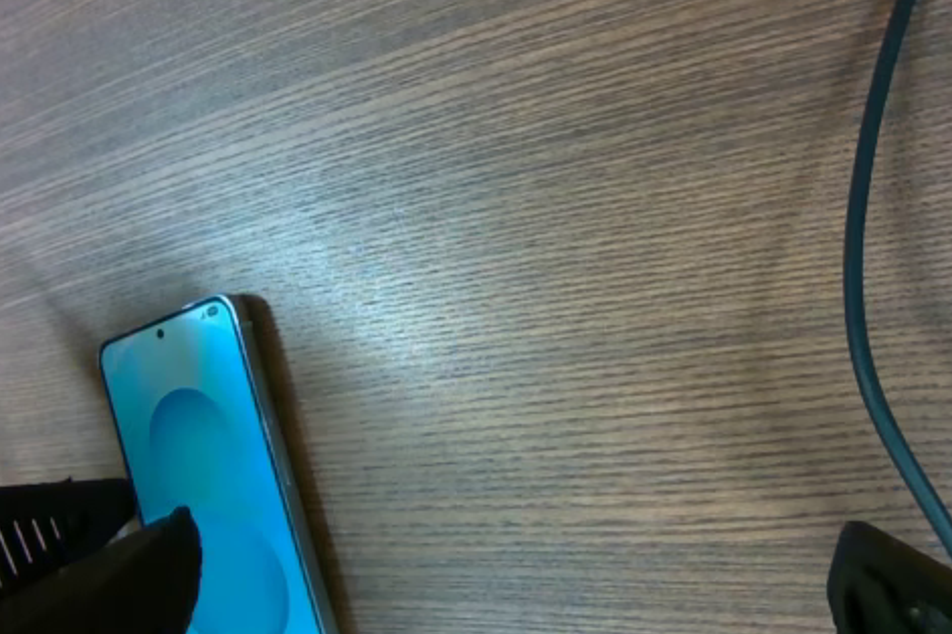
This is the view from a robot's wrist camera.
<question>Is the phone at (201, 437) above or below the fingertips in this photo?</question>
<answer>Above</answer>
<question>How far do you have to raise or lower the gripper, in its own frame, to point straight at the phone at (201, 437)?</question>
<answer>Down by 5.7 centimetres</answer>
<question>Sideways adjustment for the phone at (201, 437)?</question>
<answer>Left by 10.5 centimetres</answer>
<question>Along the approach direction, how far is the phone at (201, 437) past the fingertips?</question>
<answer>About 10.8 centimetres</answer>
